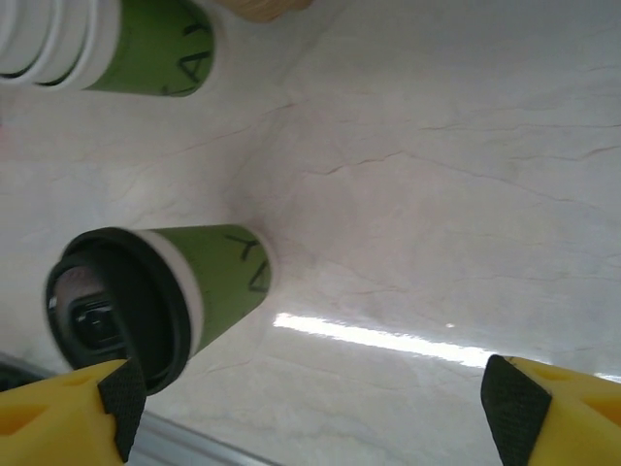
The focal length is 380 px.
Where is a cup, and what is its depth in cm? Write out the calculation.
Position in the image: (149, 296)
Opposite edges: (158, 229), (162, 388)
Span in pixels = sqrt((162 - 158)^2 + (388 - 229)^2) = 159 px
Actual span: about 7.9 cm
Depth = focal length * actual span / span in pixels = 380 * 7.9 / 159 = 18.9 cm
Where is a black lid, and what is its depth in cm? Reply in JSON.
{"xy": [114, 303], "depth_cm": 16.7}
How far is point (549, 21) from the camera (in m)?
0.185
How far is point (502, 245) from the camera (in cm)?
21.0
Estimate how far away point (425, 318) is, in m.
0.235
